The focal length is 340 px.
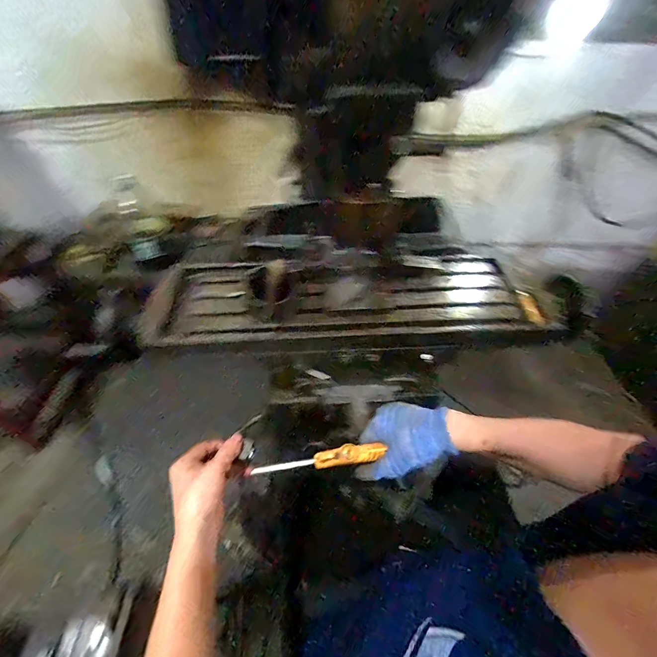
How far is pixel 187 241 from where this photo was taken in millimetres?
1566

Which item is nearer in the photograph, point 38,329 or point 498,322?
point 498,322

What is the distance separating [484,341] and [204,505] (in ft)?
1.782

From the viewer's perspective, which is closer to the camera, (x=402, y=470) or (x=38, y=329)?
(x=402, y=470)

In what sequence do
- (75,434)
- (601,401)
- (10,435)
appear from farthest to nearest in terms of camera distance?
(75,434)
(10,435)
(601,401)

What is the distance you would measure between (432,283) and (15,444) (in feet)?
5.725

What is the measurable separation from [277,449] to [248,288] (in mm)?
352

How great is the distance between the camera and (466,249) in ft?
2.681

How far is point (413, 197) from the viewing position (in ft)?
2.478

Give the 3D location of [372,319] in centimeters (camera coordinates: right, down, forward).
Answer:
(8.6, -1.7, 66.4)

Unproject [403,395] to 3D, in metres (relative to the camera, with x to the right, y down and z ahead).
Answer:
(0.169, 0.150, 0.760)

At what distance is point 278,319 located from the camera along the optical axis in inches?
27.58

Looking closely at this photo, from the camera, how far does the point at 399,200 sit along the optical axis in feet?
2.531

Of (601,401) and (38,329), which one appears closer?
(601,401)

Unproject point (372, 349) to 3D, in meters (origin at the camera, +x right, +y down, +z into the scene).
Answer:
(0.088, 0.042, 0.679)

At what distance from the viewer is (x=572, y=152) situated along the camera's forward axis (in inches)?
27.29

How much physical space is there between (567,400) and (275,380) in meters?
0.585

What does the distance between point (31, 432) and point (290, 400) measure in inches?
48.37

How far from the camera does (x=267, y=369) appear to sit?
0.752 m

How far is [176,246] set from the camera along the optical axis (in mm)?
1566

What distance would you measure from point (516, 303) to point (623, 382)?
0.219 m

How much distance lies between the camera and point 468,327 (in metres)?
0.652

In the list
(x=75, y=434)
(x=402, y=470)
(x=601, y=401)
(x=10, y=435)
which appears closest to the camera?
(x=402, y=470)
